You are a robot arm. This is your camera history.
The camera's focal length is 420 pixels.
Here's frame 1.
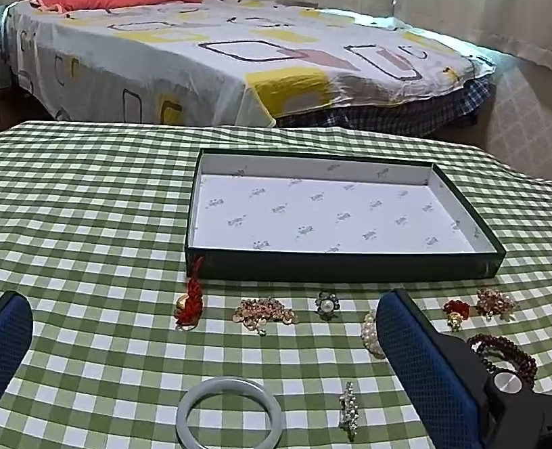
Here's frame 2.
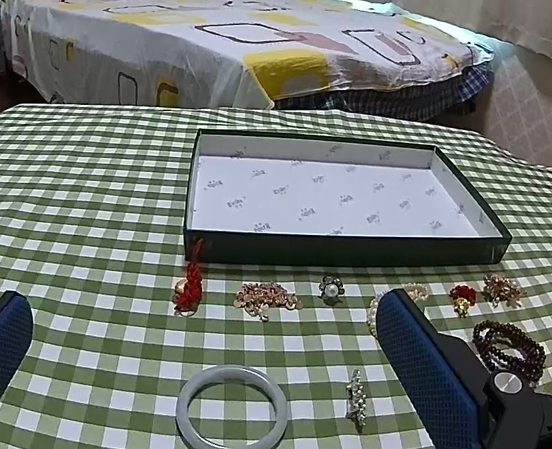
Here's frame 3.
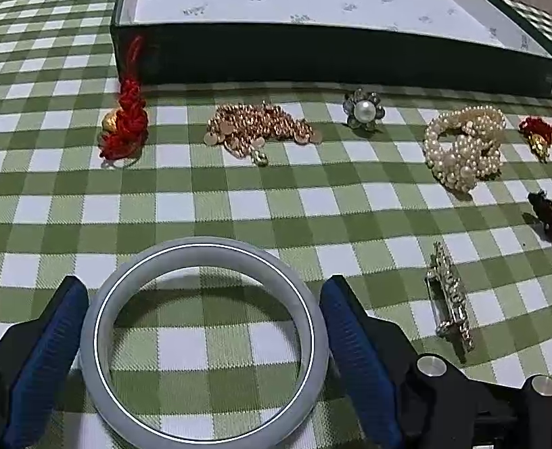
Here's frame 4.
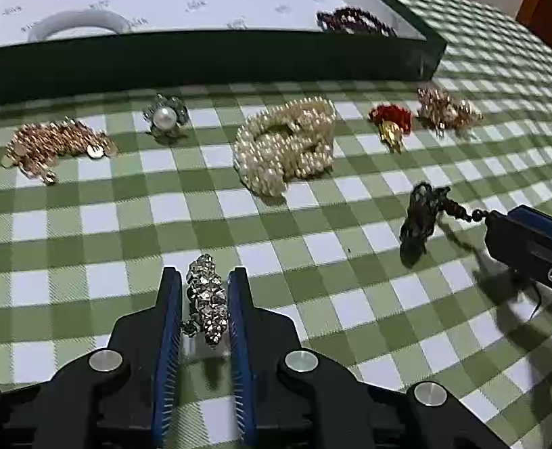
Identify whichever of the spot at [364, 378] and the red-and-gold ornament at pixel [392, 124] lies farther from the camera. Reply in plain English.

When the spot at [364, 378] and the red-and-gold ornament at pixel [392, 124] are compared by camera distance, the farther is the red-and-gold ornament at pixel [392, 124].

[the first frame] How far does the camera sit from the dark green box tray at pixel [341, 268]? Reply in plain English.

From where the picture was taken, the dark green box tray at pixel [341, 268] is about 377 mm away.

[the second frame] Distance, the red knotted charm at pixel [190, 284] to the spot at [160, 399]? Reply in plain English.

A string stretched from the red knotted charm at pixel [190, 284] to the spot at [160, 399] would measure 100 mm.

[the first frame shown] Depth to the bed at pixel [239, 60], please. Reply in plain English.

Measured from the camera, the bed at pixel [239, 60] is 834 mm away.

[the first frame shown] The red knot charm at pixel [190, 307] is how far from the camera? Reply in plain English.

The z-distance from the camera to the red knot charm at pixel [190, 307] is 328 mm.

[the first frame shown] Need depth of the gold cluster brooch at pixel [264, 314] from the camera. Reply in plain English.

The distance between the camera and the gold cluster brooch at pixel [264, 314] comes out to 340 mm.

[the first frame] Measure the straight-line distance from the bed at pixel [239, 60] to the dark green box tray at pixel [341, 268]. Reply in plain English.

Between the bed at pixel [239, 60] and the dark green box tray at pixel [341, 268], the distance is 612 mm.

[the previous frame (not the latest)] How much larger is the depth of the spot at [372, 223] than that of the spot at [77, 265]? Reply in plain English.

The difference in camera distance, the spot at [372, 223] minus the spot at [77, 265], is 32 mm.

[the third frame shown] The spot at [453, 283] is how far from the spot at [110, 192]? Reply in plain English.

A string stretched from the spot at [110, 192] to the spot at [453, 283] would measure 134 mm.

